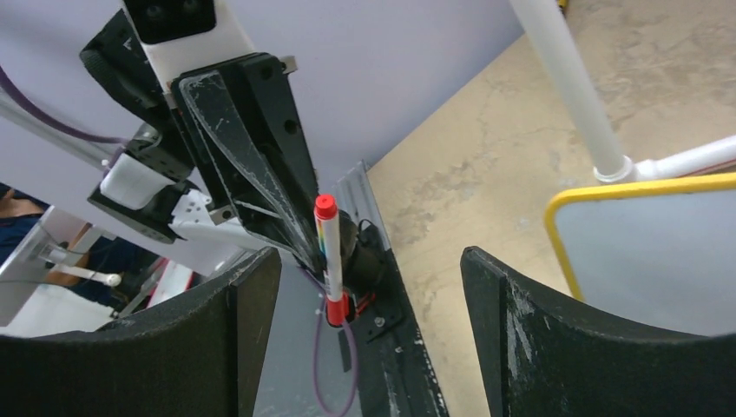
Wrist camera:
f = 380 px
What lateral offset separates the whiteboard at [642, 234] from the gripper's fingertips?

Right 13.4 cm

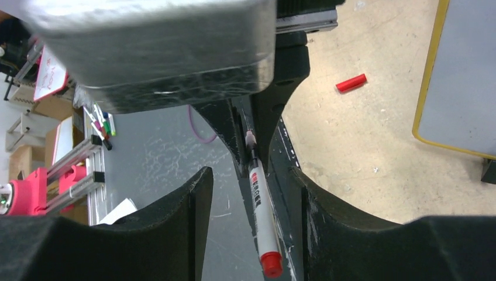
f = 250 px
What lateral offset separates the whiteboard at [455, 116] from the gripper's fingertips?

Right 19.9 cm

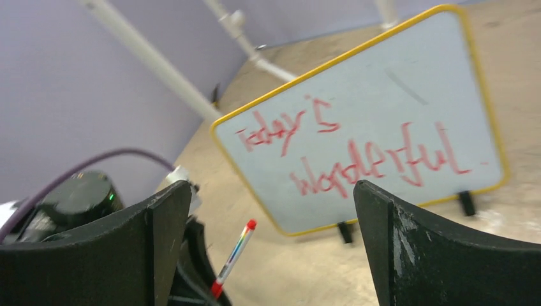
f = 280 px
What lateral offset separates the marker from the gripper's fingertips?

Left 6.9 cm

